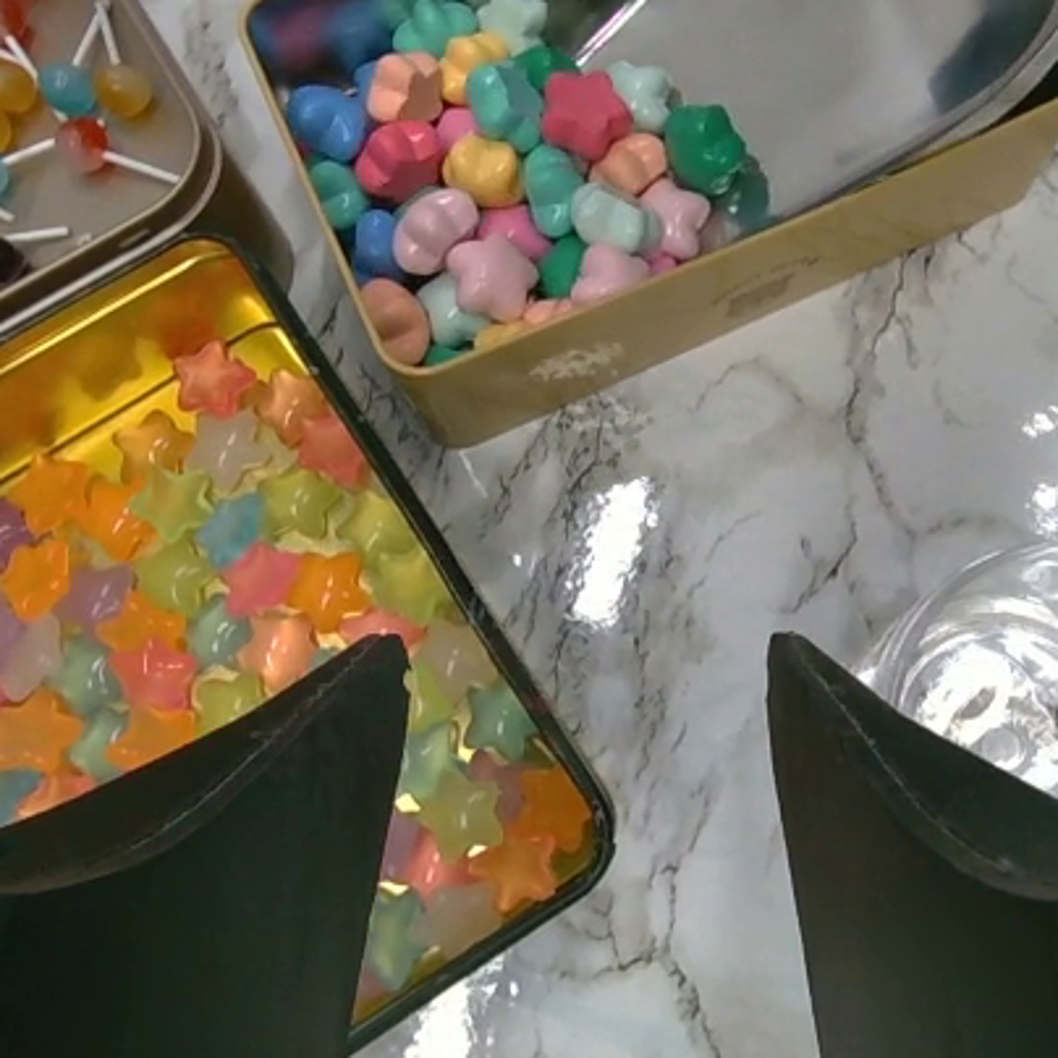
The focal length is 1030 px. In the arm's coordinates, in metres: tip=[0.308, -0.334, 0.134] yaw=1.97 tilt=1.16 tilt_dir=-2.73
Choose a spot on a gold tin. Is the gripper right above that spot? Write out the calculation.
Gold tin: pixel (517, 381)
Going straight down, the gripper lands at: (611, 734)
Gap right in the image ≈ -0.021 m
Gap up in the image ≈ 0.082 m
Image right, in the arm's axes = (cos(yaw), sin(yaw)) = (cos(1.97), sin(1.97)) = (-0.389, 0.921)
Image up, in the arm's axes = (-sin(yaw), cos(yaw)) = (-0.921, -0.389)
Move = gap right * image right + gap up * image up = -0.021 * (-0.389, 0.921) + 0.082 * (-0.921, -0.389) = (-0.067, -0.051) m
New position = tip + move = (0.308, -0.334) + (-0.067, -0.051) = (0.241, -0.385) m
Distance to move = sqrt((-0.067)^2 + (-0.051)^2) = 0.084 m
Lined up (within 0.02 m)? 0.084 >= 0.02, so no
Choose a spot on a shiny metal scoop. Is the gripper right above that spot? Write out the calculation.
Shiny metal scoop: pixel (865, 27)
Going straight down, the gripper lands at: (611, 734)
Gap right in the image ≈ 0.070 m
Gap up in the image ≈ 0.182 m
Image right, in the arm's axes = (cos(yaw), sin(yaw)) = (cos(1.97), sin(1.97)) = (-0.389, 0.921)
Image up, in the arm's axes = (-sin(yaw), cos(yaw)) = (-0.921, -0.389)
Move = gap right * image right + gap up * image up = 0.070 * (-0.389, 0.921) + 0.182 * (-0.921, -0.389) = (-0.195, -0.006) m
New position = tip + move = (0.308, -0.334) + (-0.195, -0.006) = (0.113, -0.340) m
Distance to move = sqrt((-0.195)^2 + (-0.006)^2) = 0.195 m
Lined up (within 0.02 m)? 0.195 >= 0.02, so no
